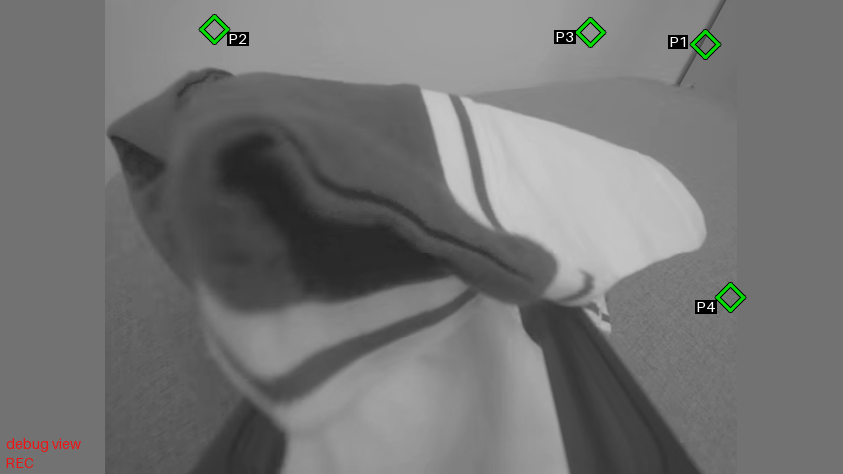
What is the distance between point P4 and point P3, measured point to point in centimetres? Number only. 78.4
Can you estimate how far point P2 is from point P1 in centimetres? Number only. 127.9
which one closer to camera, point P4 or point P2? point P4
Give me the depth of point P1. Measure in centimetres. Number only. 92.9
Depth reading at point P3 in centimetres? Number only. 76.9
